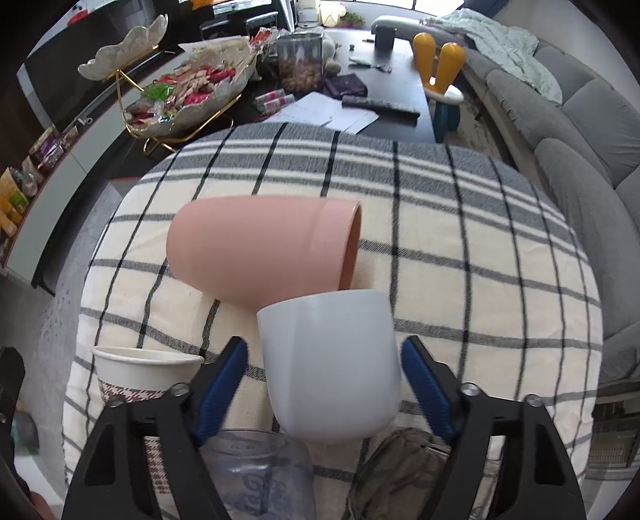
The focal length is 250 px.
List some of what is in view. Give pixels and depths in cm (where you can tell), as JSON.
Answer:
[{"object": "grey sofa", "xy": [580, 132]}, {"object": "checked tablecloth", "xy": [460, 260], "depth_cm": 16.9}, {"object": "pink cup", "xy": [260, 252], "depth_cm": 10.9}, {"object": "smoky glass", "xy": [400, 472]}, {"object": "white cup", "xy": [332, 360], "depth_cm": 8.9}, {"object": "clear glass", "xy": [256, 476]}]

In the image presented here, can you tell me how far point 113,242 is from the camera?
0.183m

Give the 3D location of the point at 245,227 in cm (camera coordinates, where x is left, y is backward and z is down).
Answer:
(3.7, -11.1, -2.2)

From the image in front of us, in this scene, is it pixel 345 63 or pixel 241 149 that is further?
pixel 345 63

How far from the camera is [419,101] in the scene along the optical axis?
42.3cm

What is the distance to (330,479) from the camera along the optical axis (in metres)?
0.115

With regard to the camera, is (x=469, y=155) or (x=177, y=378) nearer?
(x=177, y=378)

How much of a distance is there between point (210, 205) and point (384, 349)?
11.5 cm

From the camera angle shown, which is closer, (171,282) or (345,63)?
(171,282)

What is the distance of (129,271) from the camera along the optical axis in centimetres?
17.0

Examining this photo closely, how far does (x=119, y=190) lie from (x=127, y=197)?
32.6cm

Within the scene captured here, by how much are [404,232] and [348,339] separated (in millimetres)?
116

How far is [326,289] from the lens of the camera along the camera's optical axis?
101 millimetres

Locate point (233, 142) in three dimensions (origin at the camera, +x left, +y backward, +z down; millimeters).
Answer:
(97, -227, -144)

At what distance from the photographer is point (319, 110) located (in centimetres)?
38.0

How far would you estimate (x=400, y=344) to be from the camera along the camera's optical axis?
148 mm

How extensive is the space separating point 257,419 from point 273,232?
0.112 meters

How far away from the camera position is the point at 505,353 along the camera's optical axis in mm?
141
